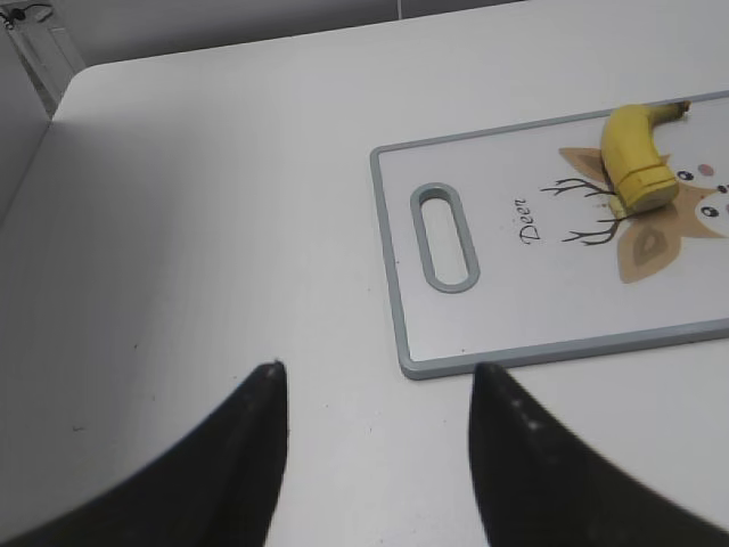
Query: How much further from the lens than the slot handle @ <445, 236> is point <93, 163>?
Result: about 9.4 centimeters
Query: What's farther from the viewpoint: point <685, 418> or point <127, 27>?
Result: point <127, 27>
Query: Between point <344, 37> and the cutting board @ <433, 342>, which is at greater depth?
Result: point <344, 37>
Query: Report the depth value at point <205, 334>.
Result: about 39.4 centimeters
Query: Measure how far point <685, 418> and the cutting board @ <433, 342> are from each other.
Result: about 15.3 centimeters
